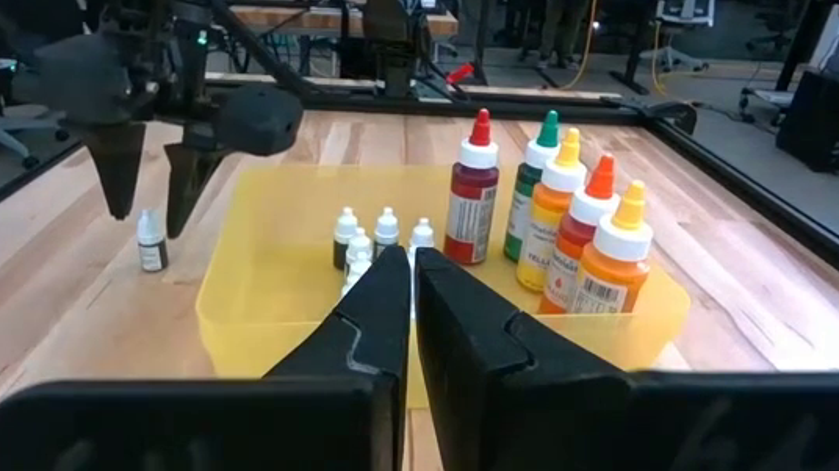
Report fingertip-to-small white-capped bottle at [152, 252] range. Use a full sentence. The gap from the gripper tips to the small white-capped bottle at [152, 252] is around 31.2 cm.
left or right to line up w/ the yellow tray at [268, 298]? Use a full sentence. To bring the tool in line with the yellow tray at [268, 298], nudge it left.
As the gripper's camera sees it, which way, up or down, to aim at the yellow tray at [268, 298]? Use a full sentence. Seen from the hand camera, aiming at the yellow tray at [268, 298] calls for a shift down.
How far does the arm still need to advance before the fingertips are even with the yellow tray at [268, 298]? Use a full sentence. Measured along the approach axis, the fingertips are short of the yellow tray at [268, 298] by 21.0 cm.
